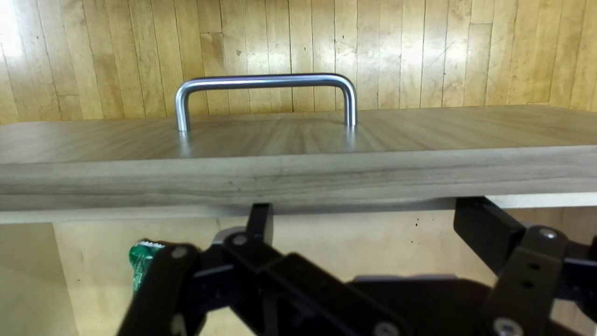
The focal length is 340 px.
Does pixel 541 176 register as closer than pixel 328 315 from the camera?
No

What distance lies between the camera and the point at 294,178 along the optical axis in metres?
0.14

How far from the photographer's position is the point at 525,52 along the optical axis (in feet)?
2.83

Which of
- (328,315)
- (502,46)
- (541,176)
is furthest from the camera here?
(502,46)

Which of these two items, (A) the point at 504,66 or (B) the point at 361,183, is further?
(A) the point at 504,66

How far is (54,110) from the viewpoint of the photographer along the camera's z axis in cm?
91.3

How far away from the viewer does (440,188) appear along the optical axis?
14.2 centimetres

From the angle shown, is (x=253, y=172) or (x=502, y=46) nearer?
(x=253, y=172)

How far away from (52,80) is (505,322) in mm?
1108

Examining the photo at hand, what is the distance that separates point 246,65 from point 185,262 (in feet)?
2.73

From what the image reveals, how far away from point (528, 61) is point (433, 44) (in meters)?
0.25

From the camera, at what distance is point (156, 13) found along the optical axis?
847 mm

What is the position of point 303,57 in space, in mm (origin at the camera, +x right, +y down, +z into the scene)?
(7, -282, 870)

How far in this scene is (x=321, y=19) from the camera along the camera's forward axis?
84.6 centimetres

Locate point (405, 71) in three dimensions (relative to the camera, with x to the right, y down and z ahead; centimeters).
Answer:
(26.8, -24.7, 87.7)

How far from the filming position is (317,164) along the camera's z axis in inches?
5.59

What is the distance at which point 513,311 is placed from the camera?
0.247 feet

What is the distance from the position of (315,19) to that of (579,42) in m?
0.66

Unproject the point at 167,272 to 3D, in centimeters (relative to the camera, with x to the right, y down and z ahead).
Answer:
(-3.8, 3.0, 9.8)

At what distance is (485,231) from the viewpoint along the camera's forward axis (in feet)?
0.45

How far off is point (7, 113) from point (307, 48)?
824mm

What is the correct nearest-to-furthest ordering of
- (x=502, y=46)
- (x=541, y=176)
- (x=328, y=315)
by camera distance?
(x=328, y=315)
(x=541, y=176)
(x=502, y=46)

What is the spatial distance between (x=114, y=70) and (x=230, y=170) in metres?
0.90
